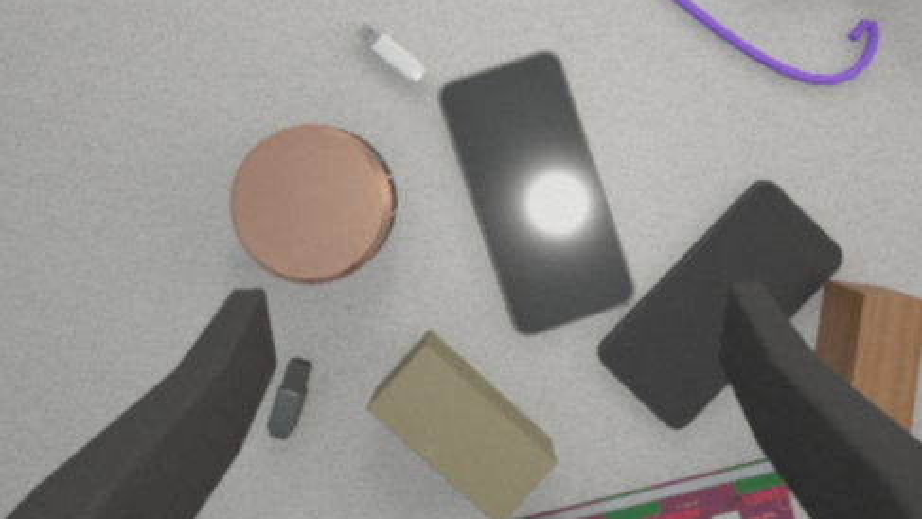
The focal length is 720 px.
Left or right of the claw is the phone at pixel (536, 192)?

right

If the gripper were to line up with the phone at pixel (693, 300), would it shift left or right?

right

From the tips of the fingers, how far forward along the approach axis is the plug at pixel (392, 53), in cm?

25.9

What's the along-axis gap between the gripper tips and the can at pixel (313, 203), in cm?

20.4

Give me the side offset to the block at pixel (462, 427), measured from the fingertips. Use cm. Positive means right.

-1.8

